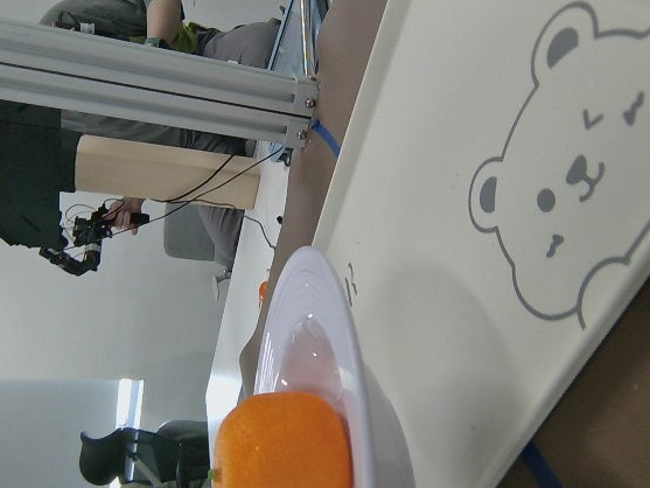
Find the depth of the point at 631,461. Reply in plain English.
The point at 631,461 has a depth from the camera of 7.0 inches.
Point to a plate.
320,321
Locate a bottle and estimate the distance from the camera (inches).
The camera can't see the bottle from here.
